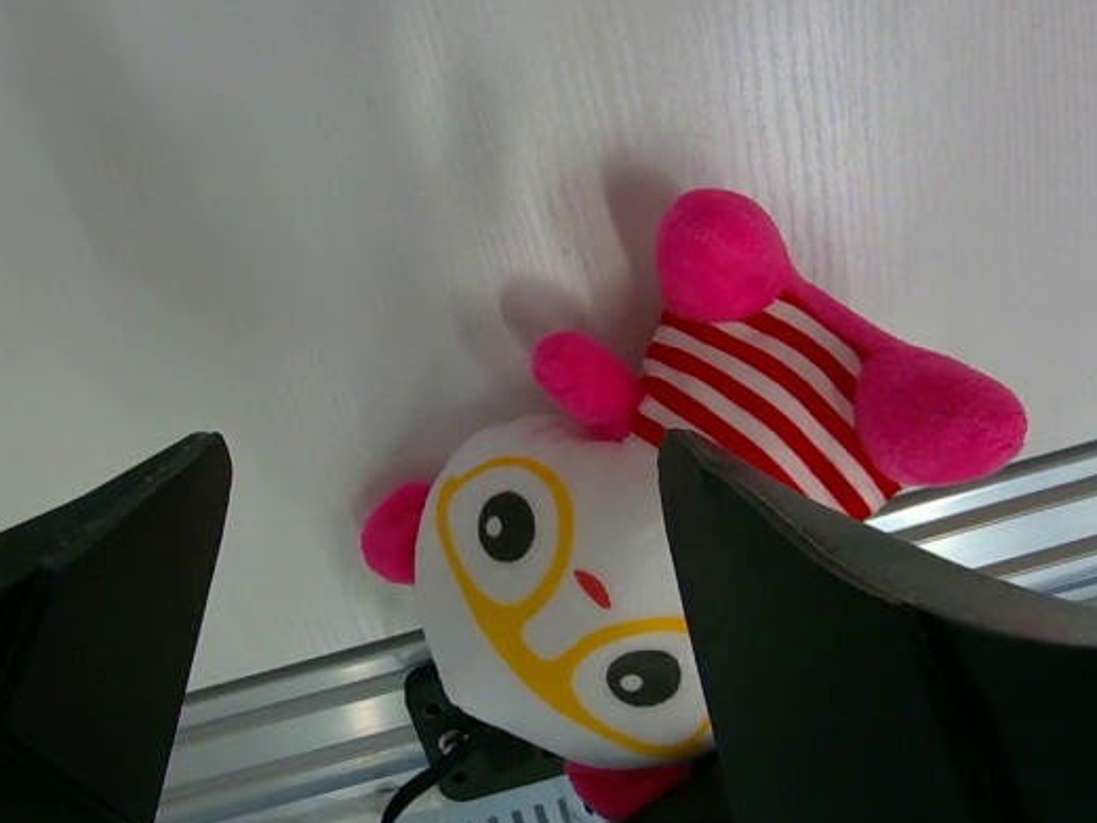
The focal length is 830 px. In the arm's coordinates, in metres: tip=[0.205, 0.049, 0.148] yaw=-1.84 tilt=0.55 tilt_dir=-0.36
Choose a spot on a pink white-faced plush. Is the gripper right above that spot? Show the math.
Pink white-faced plush: at (531, 548)
Spot straight below the gripper: (424, 278)
Offset right in the image ≈ 0.029 m
Offset up in the image ≈ -0.066 m
Image right, in the arm's axes = (cos(yaw), sin(yaw)) = (cos(-1.84), sin(-1.84)) = (-0.266, -0.964)
Image up, in the arm's axes = (-sin(yaw), cos(yaw)) = (0.964, -0.266)
Move = offset right × image right + offset up × image up = 0.029 × (-0.266, -0.964) + (-0.066) × (0.964, -0.266) = (-0.071, -0.010) m
New position = tip + move = (0.205, 0.049) + (-0.071, -0.010) = (0.134, 0.039) m
Length of the move = √((-0.071)² + (-0.010)²) = 0.072 m
Lined up (within 0.02 m)? 0.072 ≥ 0.02, so no
